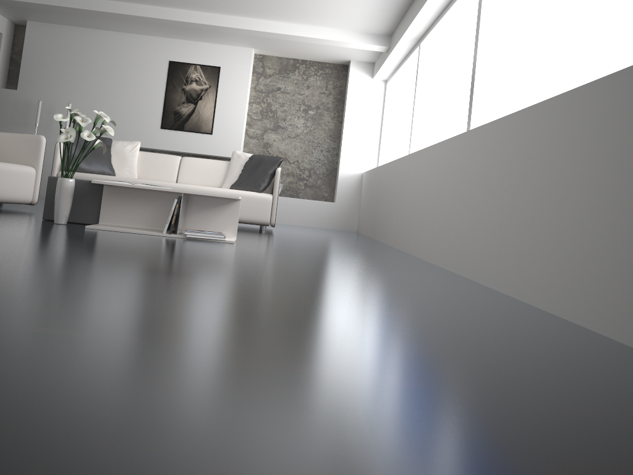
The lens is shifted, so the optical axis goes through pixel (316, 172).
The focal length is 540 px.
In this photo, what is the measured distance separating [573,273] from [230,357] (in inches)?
55.8

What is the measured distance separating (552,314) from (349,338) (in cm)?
111

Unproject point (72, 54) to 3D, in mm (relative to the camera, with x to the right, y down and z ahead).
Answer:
(-3520, -1699, 7837)

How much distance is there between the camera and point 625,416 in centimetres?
96

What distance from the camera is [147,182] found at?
17.7 feet

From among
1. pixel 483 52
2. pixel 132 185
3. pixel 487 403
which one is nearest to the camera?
pixel 487 403

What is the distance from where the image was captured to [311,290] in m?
2.00

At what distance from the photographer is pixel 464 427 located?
0.83 metres

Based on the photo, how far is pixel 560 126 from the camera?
2.18 meters

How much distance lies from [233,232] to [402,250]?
5.37 feet

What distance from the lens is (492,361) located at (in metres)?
1.25

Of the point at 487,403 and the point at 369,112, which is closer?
the point at 487,403

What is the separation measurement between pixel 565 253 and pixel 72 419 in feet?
5.97

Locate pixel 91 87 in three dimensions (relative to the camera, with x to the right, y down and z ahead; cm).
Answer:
(-324, -122, 782)

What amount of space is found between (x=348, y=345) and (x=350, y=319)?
0.98 ft

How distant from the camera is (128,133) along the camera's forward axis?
308 inches

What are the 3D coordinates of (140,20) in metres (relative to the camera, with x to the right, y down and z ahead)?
(-2.18, -1.88, 6.75)

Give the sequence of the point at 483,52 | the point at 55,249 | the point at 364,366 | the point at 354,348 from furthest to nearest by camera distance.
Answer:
the point at 483,52, the point at 55,249, the point at 354,348, the point at 364,366

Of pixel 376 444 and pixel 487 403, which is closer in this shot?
pixel 376 444

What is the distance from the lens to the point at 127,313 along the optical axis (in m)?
1.32

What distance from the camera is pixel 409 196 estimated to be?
4.75 m

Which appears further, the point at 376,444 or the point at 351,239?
the point at 351,239

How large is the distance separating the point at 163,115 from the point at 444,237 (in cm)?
539
